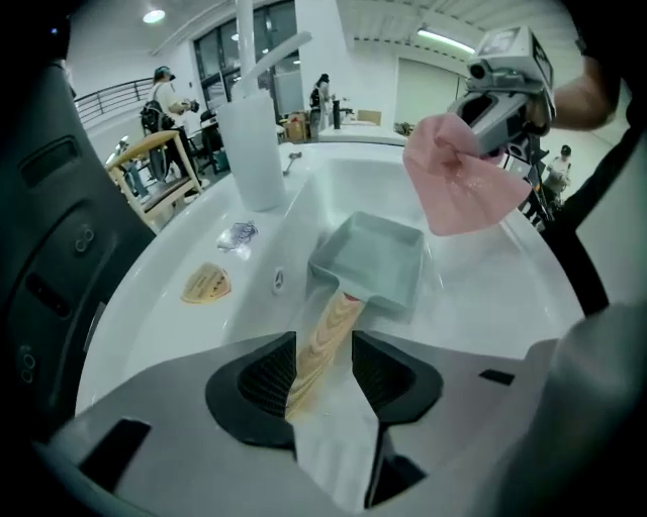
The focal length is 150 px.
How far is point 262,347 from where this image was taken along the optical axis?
0.080 m

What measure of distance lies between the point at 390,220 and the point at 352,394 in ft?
1.015

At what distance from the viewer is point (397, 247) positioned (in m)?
0.294

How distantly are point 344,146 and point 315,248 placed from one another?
25.2cm

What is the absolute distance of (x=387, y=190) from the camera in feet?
0.987

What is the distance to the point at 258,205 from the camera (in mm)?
152

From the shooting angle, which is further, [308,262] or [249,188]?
[308,262]

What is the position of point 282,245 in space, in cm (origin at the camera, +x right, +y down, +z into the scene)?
(-4.2, -1.3, 14.9)

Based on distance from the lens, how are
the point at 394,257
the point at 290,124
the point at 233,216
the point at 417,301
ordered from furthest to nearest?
the point at 290,124
the point at 394,257
the point at 417,301
the point at 233,216

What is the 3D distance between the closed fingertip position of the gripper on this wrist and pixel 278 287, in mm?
66

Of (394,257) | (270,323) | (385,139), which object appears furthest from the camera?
(385,139)

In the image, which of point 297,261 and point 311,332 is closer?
point 311,332

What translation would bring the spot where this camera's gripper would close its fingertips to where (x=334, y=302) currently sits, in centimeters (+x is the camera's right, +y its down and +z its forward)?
(0.2, -0.5, 5.4)

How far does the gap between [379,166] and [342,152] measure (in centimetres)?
8.6

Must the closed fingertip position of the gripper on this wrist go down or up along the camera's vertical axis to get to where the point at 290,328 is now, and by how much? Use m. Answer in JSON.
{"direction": "down", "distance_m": 0.028}

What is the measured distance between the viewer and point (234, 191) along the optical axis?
0.169m

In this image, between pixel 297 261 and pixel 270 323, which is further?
pixel 297 261

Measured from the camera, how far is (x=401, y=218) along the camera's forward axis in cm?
32.3

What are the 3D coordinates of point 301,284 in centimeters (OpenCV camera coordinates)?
(-3.0, 3.4, 19.8)

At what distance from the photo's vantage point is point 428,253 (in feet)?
0.925

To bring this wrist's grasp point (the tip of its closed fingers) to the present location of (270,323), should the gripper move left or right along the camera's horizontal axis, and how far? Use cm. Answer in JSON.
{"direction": "left", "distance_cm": 5.7}

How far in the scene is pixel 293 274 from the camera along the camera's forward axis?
0.572 ft

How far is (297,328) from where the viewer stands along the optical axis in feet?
0.592

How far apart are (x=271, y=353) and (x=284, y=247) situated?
101 millimetres

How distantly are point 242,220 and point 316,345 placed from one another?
0.142m

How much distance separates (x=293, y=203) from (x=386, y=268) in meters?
0.189

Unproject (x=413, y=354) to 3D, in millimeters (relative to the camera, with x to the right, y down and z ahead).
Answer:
(46, 50, 65)
